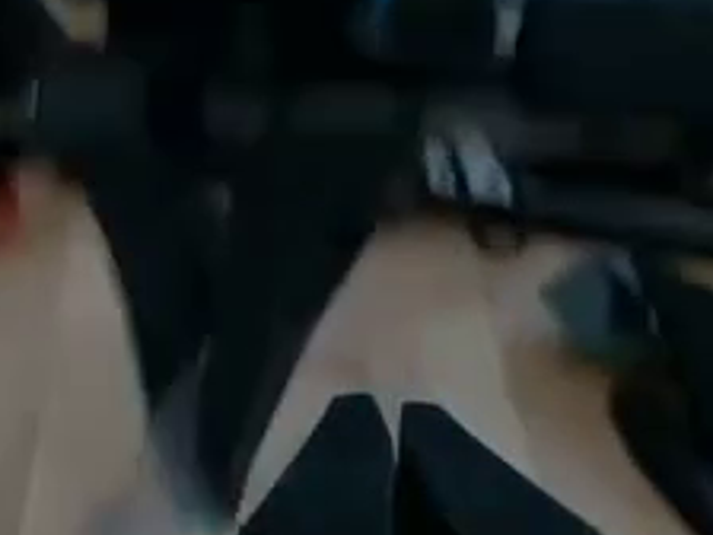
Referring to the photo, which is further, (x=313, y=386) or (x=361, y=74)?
(x=313, y=386)

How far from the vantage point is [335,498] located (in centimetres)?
8.0

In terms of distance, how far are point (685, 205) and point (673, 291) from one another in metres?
0.156

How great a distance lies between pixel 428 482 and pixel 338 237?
12.0cm

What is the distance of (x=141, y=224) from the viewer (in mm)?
193

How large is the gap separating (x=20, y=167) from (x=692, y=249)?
39.3cm

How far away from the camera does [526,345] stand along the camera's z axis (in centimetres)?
53.5

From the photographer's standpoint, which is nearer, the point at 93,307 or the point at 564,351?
the point at 93,307

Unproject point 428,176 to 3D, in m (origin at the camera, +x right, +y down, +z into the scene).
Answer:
(0.039, -0.052, 0.597)

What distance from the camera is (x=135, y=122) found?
18.6 centimetres

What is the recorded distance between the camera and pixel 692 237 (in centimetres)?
63.4

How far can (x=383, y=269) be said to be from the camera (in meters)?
0.549

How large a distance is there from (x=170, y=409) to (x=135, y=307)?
0.81 inches

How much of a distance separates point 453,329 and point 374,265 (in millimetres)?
55

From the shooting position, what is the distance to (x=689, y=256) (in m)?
0.634

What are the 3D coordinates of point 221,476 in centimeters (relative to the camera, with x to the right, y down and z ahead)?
(-2.5, 3.9, 19.0)

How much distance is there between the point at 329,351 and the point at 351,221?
0.296 metres

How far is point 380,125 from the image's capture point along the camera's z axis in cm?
18.5

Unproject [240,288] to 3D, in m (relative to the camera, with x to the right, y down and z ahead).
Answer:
(-0.022, 0.004, 0.189)

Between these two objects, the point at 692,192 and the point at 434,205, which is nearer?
the point at 434,205

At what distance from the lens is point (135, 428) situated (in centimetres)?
42.2

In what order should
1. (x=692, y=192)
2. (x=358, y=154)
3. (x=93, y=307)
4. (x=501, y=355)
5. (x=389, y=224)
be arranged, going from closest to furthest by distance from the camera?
(x=358, y=154) < (x=93, y=307) < (x=501, y=355) < (x=389, y=224) < (x=692, y=192)

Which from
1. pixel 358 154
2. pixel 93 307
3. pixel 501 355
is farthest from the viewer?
pixel 501 355
